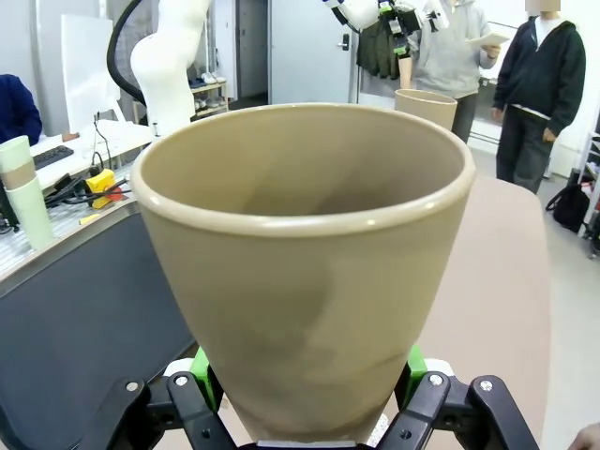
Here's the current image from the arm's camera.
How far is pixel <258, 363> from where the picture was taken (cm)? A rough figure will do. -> 7 cm.
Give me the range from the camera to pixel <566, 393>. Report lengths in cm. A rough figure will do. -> 102 cm.
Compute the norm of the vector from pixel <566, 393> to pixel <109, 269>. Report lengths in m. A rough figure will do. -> 1.65 m.
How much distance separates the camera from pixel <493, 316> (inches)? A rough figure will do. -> 12 in.
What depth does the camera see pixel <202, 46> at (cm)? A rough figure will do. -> 309 cm.
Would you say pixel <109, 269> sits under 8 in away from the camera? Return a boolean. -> False
